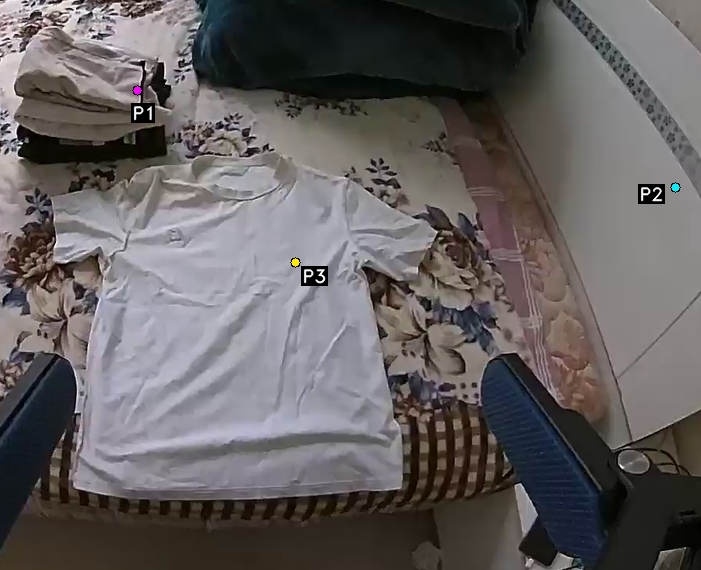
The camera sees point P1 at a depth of 788 millimetres.
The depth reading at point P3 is 848 millimetres.
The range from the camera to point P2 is 719 millimetres.
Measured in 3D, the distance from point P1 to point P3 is 441 millimetres.
